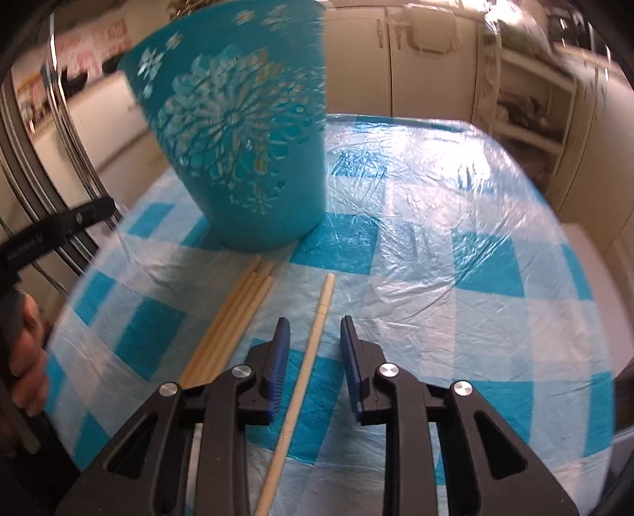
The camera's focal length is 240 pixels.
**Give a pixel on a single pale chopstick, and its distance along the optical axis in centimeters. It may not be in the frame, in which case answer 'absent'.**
(323, 301), 14.2 cm

